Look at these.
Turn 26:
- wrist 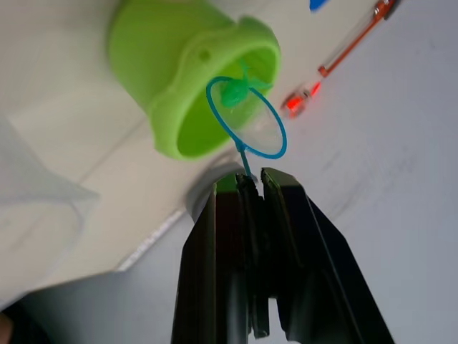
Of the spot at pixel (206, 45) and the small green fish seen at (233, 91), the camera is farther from the small green fish seen at (233, 91).
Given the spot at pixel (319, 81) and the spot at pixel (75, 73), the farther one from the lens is the spot at pixel (319, 81).
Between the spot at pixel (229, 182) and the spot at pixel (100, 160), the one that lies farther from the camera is the spot at pixel (100, 160).
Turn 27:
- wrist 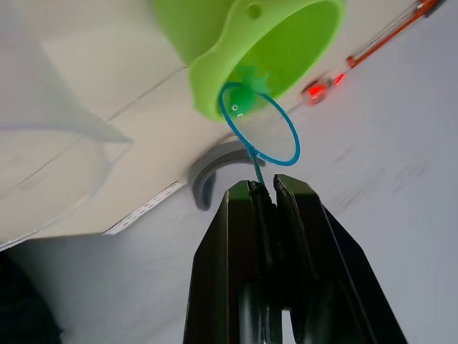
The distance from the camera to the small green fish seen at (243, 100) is 18 cm.
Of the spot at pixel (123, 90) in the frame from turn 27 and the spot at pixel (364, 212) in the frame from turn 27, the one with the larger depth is the spot at pixel (364, 212) in the frame from turn 27.
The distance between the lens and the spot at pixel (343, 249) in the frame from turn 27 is 6 cm.
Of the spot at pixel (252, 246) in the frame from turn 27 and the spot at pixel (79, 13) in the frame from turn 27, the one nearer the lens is the spot at pixel (252, 246) in the frame from turn 27.
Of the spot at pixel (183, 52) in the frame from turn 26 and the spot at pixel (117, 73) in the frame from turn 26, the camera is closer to the spot at pixel (183, 52) in the frame from turn 26.
